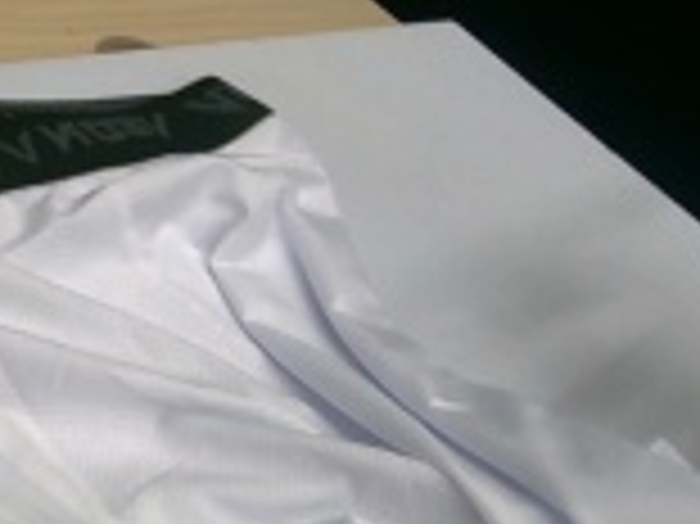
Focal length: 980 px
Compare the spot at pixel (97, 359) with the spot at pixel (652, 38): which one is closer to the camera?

The spot at pixel (97, 359).

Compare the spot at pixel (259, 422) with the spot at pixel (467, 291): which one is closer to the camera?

The spot at pixel (259, 422).

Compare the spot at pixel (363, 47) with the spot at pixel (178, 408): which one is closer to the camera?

The spot at pixel (178, 408).

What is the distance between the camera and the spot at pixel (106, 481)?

About 0.249 meters.

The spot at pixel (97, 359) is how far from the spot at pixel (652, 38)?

About 0.890 meters.

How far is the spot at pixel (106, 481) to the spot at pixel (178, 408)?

About 0.037 meters.

